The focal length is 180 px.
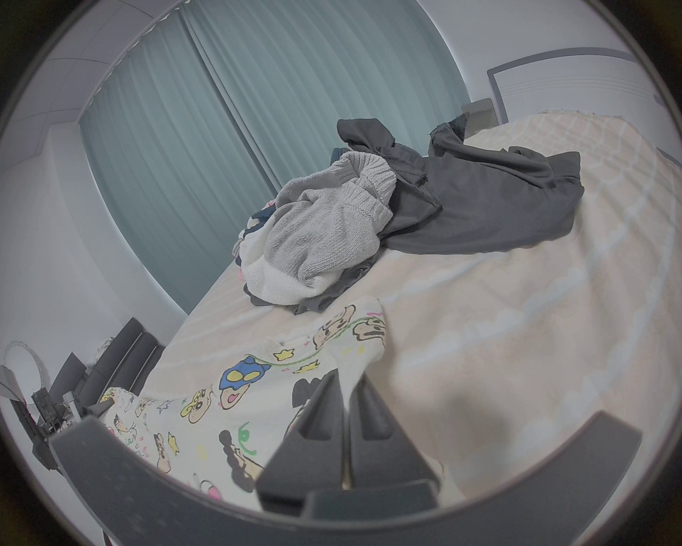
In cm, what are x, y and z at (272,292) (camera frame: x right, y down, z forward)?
(-8.9, 2.6, 23.1)

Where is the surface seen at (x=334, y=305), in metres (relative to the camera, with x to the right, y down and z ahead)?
(-0.007, 0.037, 0.212)

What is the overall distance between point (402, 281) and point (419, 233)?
0.251ft

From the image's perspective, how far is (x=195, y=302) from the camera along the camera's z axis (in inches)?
63.78

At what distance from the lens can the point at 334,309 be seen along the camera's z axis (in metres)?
0.206

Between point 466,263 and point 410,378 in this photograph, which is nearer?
point 410,378

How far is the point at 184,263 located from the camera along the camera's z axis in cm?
141.7

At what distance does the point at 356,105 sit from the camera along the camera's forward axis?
0.970 m

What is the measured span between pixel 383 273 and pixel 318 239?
0.088 meters

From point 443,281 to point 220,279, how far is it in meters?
0.804

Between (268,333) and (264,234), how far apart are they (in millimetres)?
140

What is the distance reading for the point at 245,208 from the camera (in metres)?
1.267

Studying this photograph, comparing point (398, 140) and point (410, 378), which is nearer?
point (410, 378)

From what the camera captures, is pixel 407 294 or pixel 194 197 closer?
pixel 407 294

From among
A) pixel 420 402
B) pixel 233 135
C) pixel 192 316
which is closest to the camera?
pixel 420 402

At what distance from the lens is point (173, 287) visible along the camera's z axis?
148.6 centimetres

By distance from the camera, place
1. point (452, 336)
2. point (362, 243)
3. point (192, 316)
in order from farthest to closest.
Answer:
1. point (192, 316)
2. point (362, 243)
3. point (452, 336)

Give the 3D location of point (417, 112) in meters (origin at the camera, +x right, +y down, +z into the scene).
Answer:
(0.558, -1.167, 1.016)

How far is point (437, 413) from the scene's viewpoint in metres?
0.084

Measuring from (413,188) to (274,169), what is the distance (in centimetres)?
123.9

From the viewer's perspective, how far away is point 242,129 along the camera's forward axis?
959mm

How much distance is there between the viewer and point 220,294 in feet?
1.633
